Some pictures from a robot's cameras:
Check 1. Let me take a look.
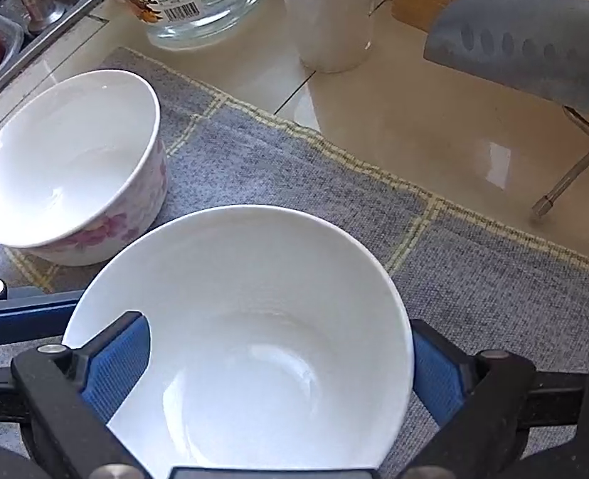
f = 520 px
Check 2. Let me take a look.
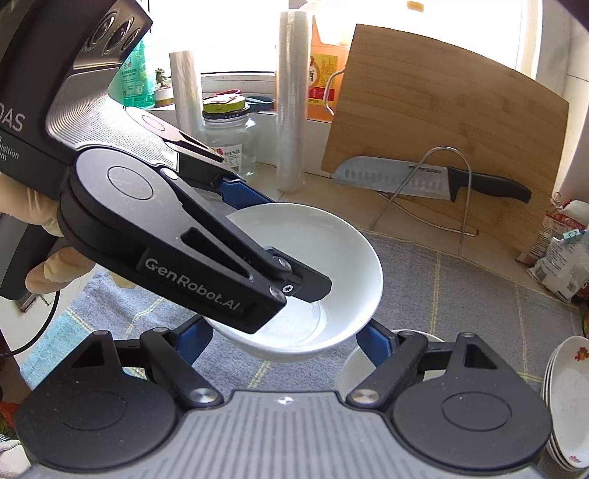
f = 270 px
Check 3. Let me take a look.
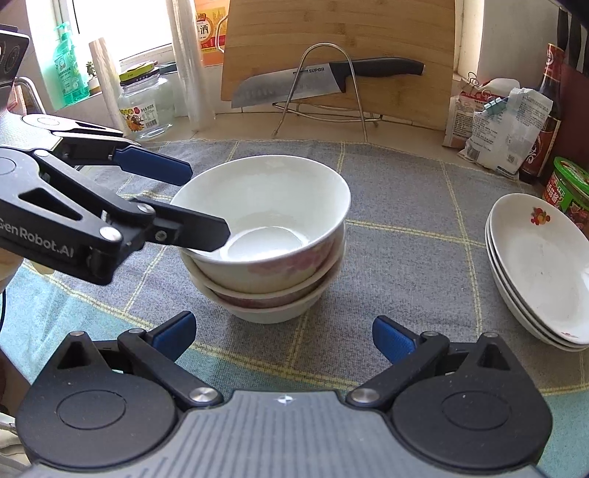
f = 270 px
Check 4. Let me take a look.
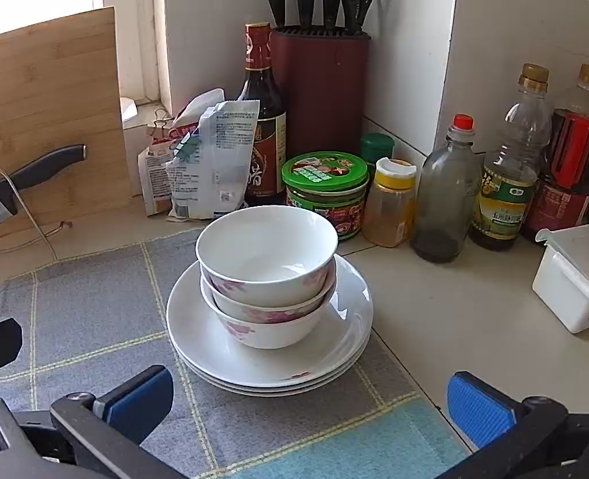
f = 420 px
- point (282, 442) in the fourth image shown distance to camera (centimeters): 30.5
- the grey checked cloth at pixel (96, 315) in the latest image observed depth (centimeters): 41.2
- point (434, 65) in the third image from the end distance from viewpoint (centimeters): 27.3
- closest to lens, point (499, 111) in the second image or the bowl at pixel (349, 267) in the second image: bowl at pixel (349, 267) in the second image
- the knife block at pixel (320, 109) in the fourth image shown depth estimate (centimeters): 54.2
